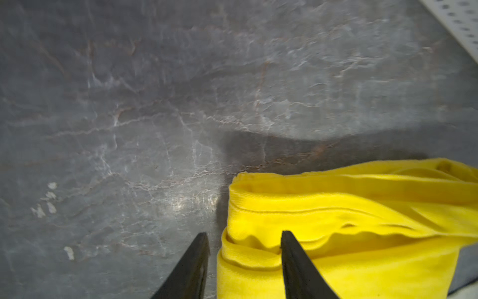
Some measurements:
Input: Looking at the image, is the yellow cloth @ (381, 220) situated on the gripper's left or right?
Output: Right.
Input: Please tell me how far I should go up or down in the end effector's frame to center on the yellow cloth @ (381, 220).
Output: 3.4cm down.
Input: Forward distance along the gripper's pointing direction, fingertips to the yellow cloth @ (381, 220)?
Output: ~4.4cm.
